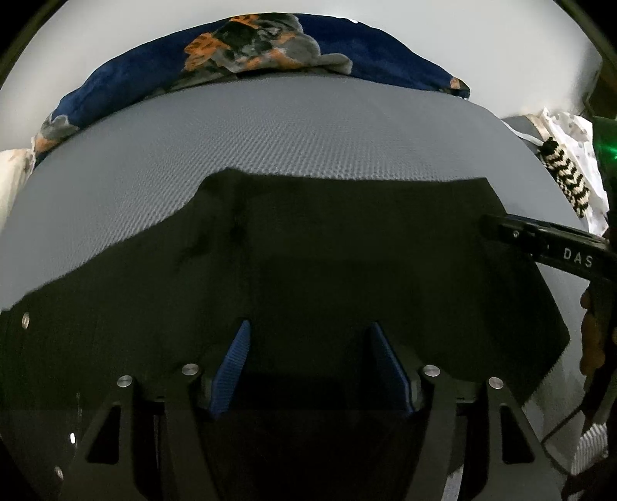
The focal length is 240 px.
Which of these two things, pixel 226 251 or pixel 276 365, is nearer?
pixel 276 365

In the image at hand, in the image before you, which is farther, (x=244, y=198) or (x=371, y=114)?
(x=371, y=114)

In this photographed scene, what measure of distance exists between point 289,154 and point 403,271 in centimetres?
14.3

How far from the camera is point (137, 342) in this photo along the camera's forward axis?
105 millimetres

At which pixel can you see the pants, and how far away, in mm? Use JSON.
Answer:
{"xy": [308, 269], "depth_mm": 136}

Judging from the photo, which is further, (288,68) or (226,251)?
(288,68)

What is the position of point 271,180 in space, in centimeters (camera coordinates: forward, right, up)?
(16.4, -2.7, 5.8)

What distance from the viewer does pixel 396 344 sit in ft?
0.30

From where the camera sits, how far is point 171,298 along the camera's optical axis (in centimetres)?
11.9

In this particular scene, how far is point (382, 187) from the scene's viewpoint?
17.9 cm

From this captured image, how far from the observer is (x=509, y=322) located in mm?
128

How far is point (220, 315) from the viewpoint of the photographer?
11.9 centimetres

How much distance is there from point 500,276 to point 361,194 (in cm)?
13.3

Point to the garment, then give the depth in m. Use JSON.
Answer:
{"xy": [115, 289], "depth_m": 0.118}

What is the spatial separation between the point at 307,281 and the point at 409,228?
8.5 centimetres

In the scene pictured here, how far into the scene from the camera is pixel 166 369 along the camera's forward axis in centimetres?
10.0

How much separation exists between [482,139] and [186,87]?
51.7cm

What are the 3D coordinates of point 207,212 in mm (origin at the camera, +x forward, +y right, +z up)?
(145, -67, 32)

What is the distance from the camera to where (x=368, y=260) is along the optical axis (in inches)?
5.66
